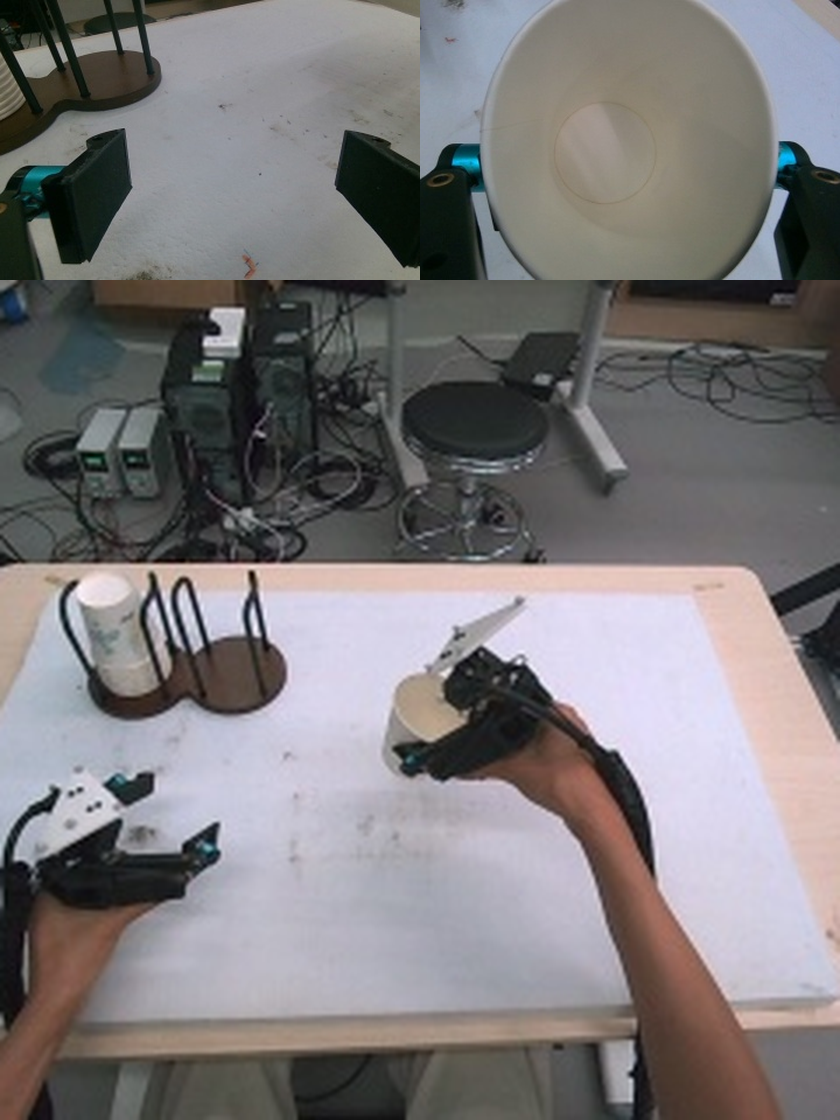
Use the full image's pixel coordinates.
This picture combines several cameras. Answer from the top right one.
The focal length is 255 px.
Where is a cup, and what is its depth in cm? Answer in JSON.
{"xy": [629, 145], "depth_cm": 11.4}
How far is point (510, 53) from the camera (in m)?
0.07
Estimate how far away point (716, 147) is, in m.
0.09
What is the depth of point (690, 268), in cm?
7.4
